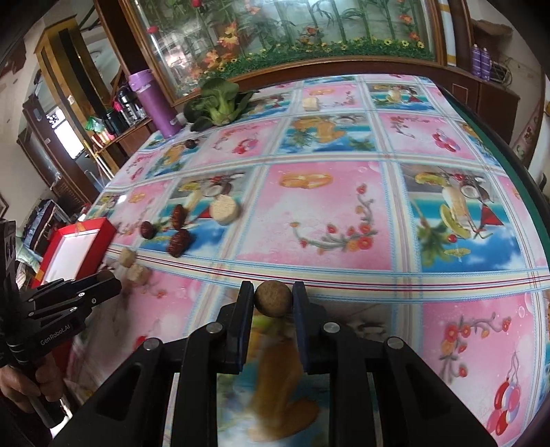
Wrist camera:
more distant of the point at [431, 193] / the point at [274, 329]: The point at [431, 193]
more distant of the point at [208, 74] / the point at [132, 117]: The point at [132, 117]
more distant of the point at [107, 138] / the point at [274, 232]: The point at [107, 138]
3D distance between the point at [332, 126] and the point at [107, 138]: 2023 millimeters
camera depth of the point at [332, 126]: 271 millimeters
